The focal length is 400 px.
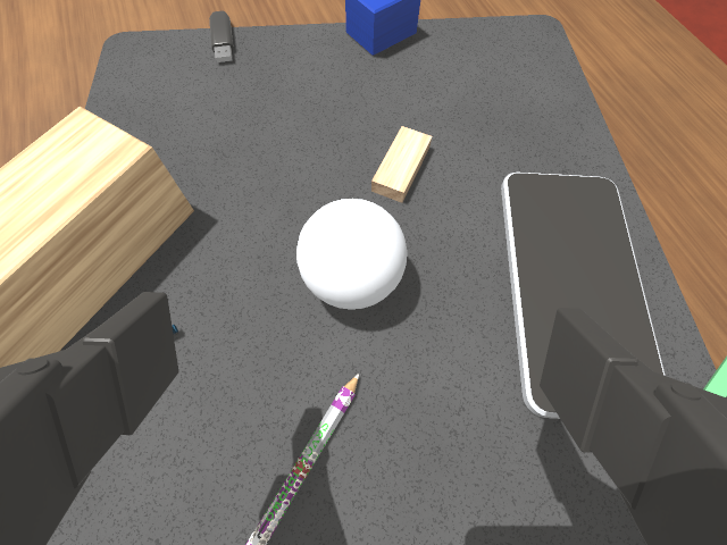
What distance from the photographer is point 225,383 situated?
0.682ft

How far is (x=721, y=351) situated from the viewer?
0.219 metres

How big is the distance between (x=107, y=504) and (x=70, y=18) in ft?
1.211

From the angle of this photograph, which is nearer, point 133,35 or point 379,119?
point 379,119

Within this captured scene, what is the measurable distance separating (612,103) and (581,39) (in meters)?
0.073

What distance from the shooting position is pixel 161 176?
0.704ft

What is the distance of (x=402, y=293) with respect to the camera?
0.230 meters

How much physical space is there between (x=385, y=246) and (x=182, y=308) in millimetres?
123

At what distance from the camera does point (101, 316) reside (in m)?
0.223

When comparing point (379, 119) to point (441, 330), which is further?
point (379, 119)

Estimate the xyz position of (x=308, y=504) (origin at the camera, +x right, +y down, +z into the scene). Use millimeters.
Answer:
(-25, 107, 185)

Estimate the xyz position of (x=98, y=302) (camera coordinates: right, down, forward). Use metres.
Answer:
(-0.145, 0.016, 0.220)

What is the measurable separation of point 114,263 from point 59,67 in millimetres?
202

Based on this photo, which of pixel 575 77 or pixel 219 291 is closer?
pixel 219 291

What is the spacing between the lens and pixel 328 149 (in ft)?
0.901

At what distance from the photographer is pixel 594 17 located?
0.339 metres

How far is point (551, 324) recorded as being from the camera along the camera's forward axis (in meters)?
0.215
